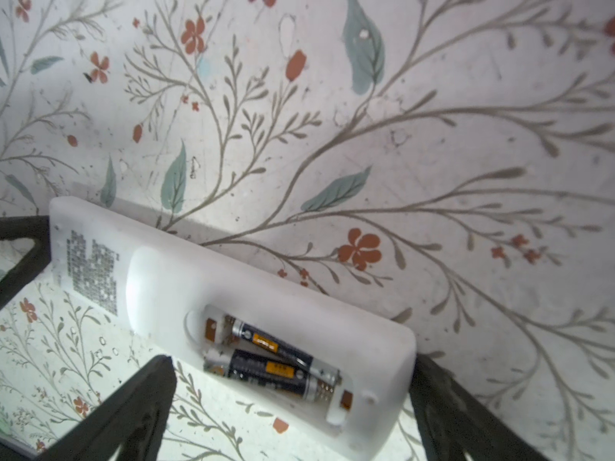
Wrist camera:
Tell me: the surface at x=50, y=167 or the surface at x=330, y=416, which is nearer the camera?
surface at x=330, y=416
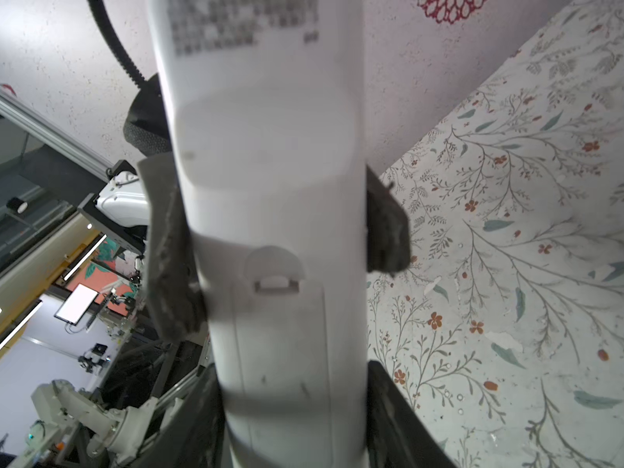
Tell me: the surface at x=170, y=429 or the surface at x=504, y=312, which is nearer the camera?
surface at x=170, y=429
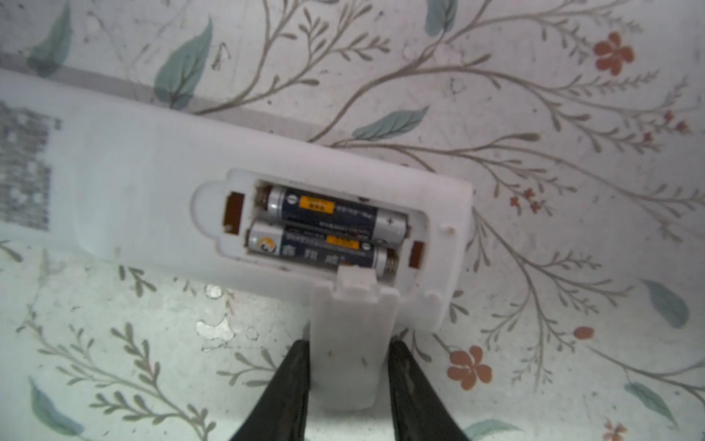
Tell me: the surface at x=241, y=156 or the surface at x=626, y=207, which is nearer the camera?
surface at x=241, y=156
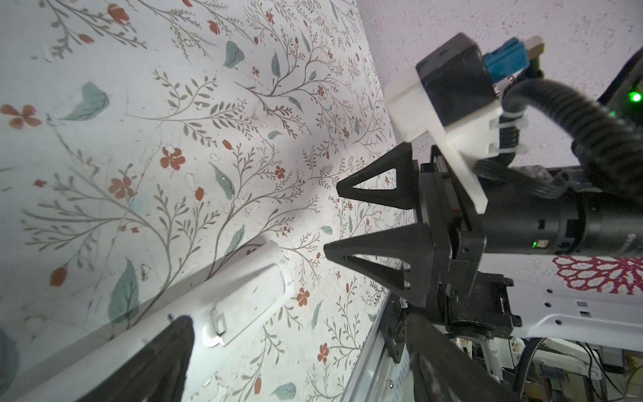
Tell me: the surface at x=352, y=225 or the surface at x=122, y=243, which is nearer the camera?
surface at x=122, y=243
